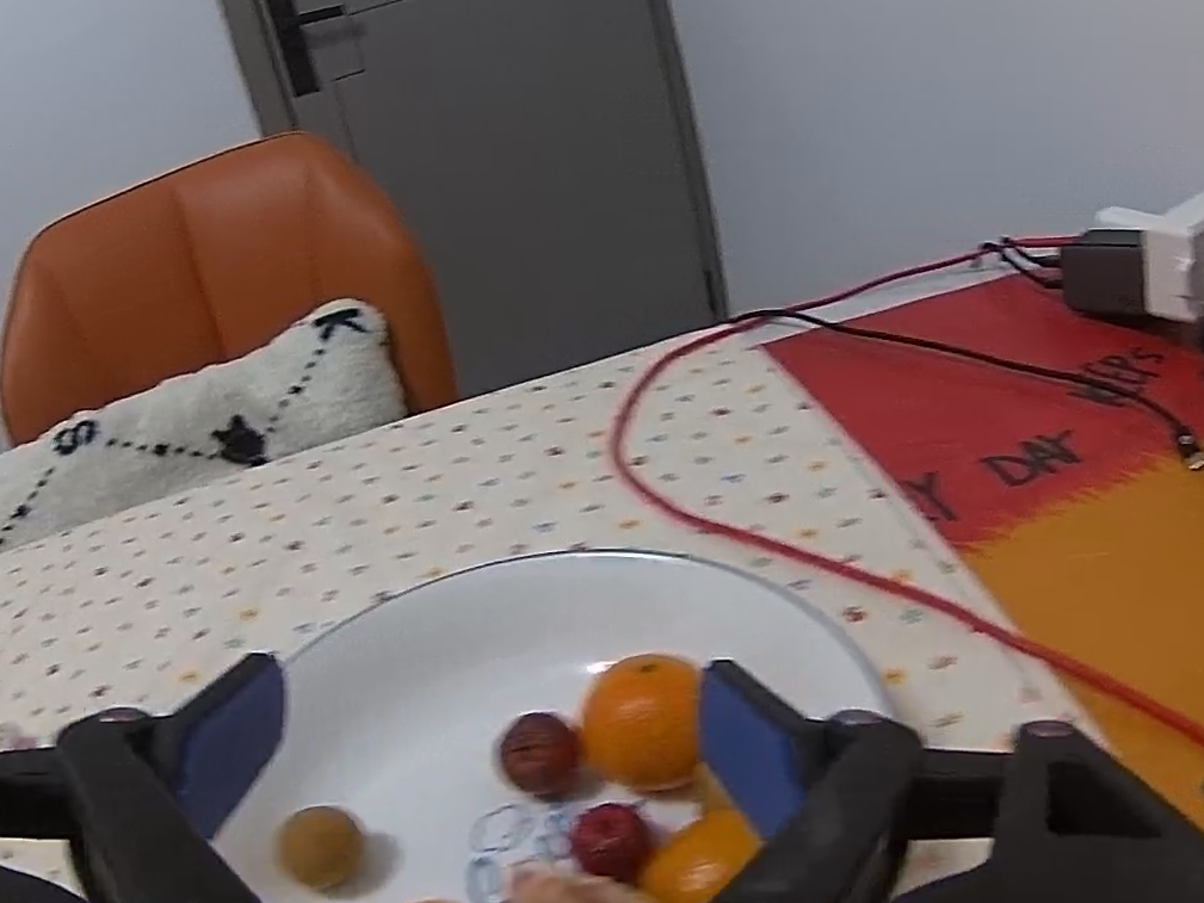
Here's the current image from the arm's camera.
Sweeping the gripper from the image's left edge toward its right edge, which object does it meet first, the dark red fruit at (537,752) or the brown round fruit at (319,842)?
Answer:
the brown round fruit
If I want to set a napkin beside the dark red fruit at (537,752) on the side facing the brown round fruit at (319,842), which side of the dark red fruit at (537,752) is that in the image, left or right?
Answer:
left
